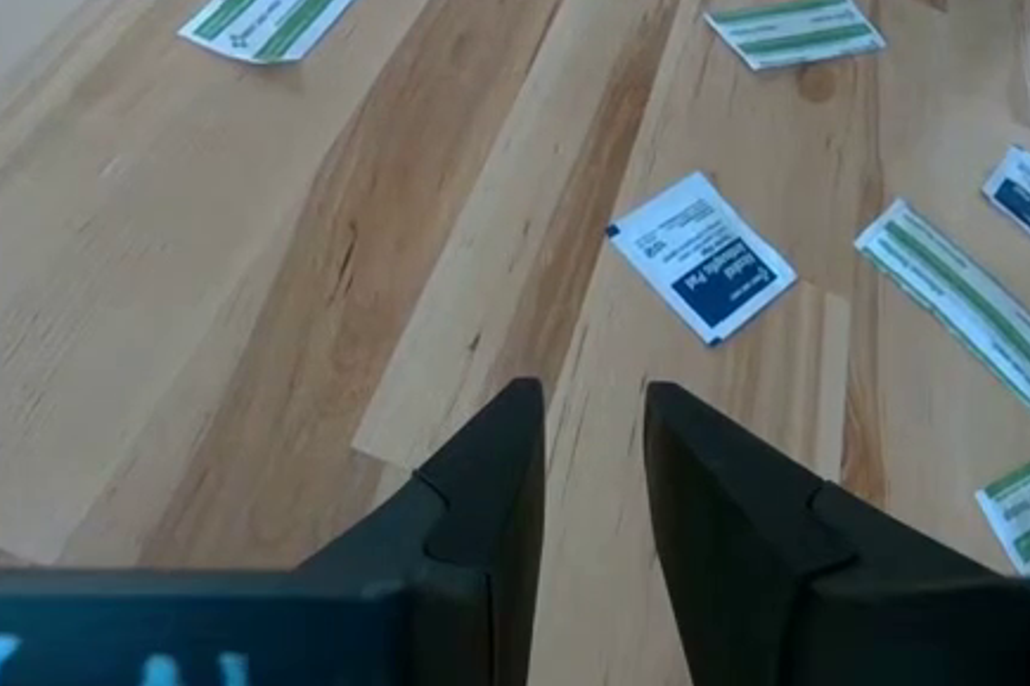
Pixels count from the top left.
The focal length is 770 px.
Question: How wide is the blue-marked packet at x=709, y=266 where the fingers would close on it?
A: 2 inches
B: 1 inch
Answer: A

